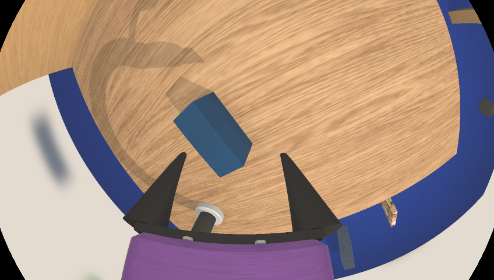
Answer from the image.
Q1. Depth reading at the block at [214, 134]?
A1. I'd say 9.5in.

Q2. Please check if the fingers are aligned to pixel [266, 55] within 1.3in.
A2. nope

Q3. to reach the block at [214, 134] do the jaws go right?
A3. nope

